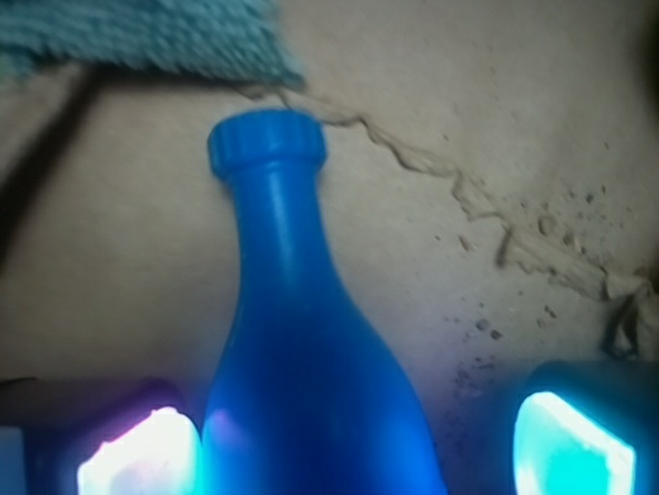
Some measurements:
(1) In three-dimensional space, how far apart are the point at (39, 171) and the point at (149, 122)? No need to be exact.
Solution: 2 cm
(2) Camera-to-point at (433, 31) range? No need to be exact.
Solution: 7 cm
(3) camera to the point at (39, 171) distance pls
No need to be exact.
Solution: 6 cm
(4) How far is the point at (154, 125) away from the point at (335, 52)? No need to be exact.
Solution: 3 cm
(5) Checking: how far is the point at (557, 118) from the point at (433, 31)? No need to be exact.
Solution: 3 cm
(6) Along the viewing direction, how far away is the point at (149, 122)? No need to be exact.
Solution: 7 cm
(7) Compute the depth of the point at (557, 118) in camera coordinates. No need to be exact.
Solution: 7 cm
